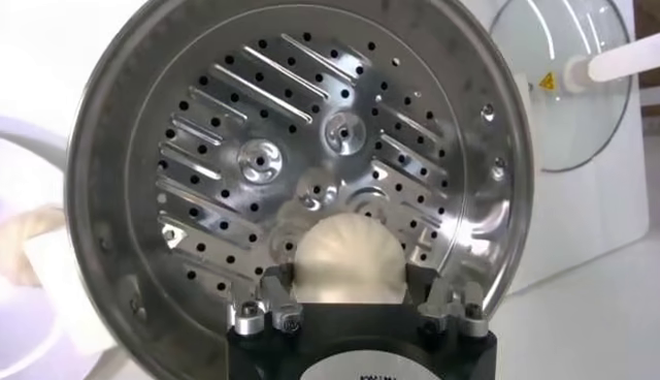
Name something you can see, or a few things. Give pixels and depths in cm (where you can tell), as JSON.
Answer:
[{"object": "small cream-white dough bun", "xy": [345, 258]}, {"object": "round glass lid", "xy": [562, 104]}, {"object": "round shiny perforated steel steamer", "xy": [206, 124], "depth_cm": 25.3}]

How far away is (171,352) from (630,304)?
65.2cm

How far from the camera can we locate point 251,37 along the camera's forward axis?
9.96 inches

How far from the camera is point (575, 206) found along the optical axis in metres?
0.58

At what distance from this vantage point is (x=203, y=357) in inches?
9.26

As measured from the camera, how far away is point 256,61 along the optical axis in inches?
10.11

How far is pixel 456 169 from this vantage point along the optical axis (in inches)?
12.27

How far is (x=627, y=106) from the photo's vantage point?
1.929 ft

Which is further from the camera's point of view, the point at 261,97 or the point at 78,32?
the point at 78,32

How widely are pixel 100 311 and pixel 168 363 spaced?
0.05 m

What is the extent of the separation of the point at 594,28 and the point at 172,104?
0.65 m

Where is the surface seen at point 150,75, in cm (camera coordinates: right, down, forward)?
(-11.8, -7.6, 21.9)

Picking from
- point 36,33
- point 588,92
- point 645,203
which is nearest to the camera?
point 36,33

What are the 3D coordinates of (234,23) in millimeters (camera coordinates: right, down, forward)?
(-70, -121, 241)

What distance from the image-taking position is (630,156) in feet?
1.98

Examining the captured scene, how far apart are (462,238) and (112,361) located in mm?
403

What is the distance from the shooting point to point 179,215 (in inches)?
10.10

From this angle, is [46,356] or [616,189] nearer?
[46,356]
